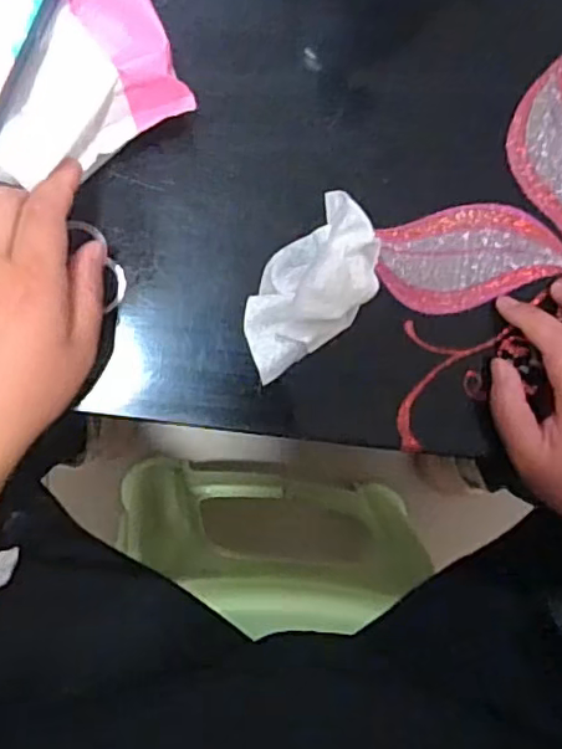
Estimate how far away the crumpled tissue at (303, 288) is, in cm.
37.6
